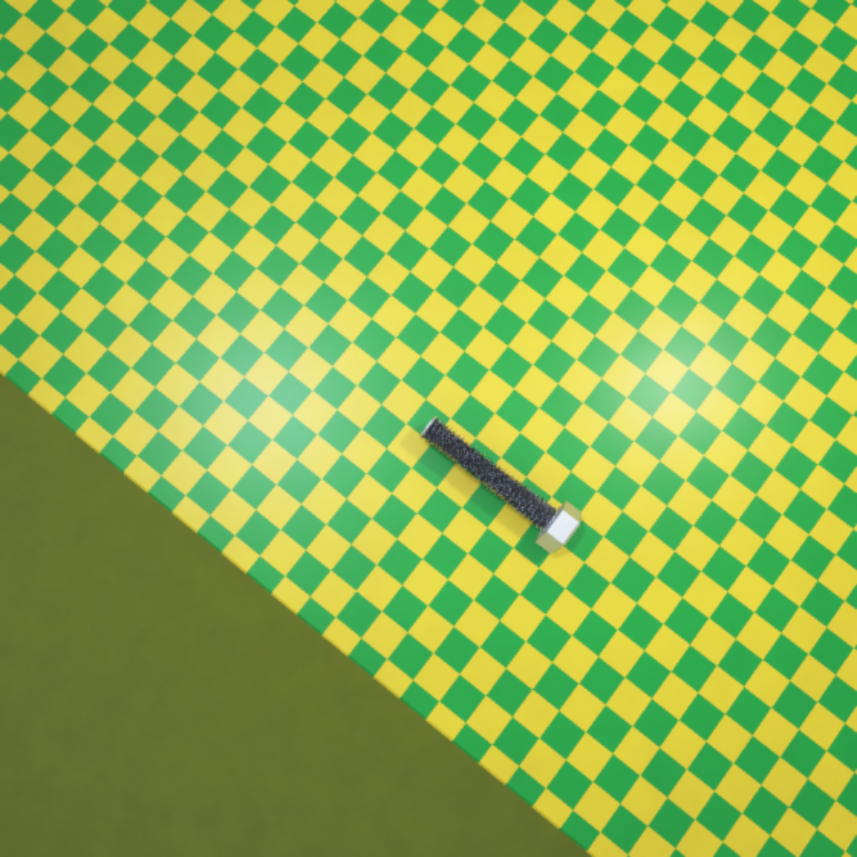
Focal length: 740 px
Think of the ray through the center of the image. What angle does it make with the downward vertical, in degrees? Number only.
8
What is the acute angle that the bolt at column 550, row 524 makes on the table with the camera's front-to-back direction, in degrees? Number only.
56
